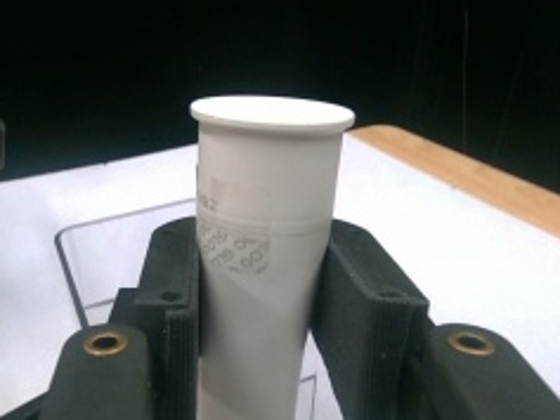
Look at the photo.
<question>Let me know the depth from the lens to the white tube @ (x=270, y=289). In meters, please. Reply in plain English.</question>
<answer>The distance between the lens and the white tube @ (x=270, y=289) is 0.089 m.</answer>
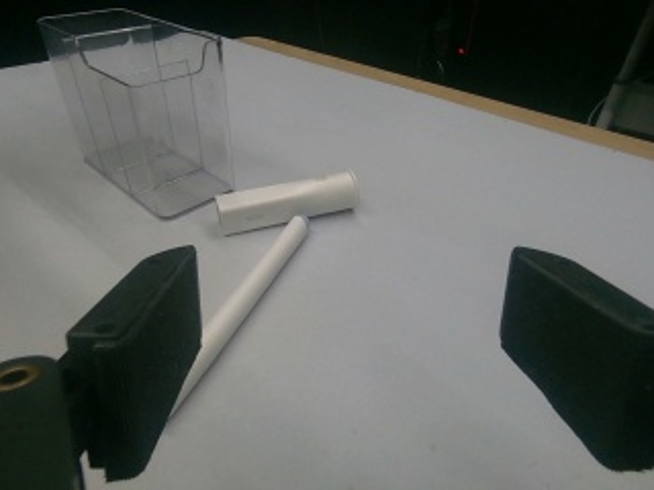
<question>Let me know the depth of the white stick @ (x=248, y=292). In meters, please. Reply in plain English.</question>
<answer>The distance between the lens and the white stick @ (x=248, y=292) is 0.216 m.</answer>
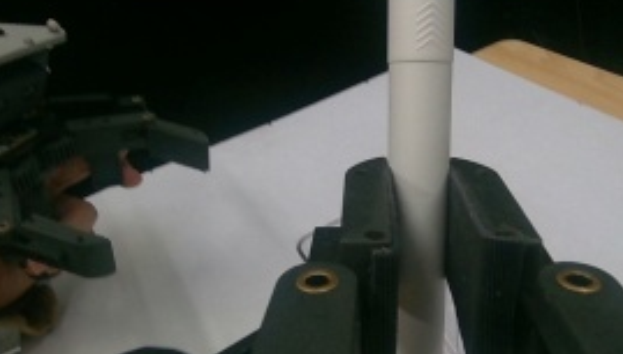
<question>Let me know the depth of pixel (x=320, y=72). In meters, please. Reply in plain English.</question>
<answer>The distance between the lens and pixel (x=320, y=72) is 0.928 m.</answer>
